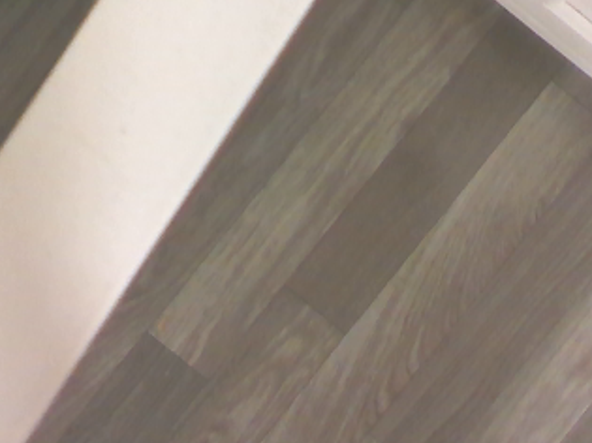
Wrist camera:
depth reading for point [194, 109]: 120 mm.
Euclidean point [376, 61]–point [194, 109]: 786 mm.
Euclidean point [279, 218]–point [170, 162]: 782 mm.
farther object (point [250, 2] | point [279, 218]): Point [279, 218].
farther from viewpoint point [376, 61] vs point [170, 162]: Point [376, 61].
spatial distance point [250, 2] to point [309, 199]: 783 mm.
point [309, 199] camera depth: 902 mm.
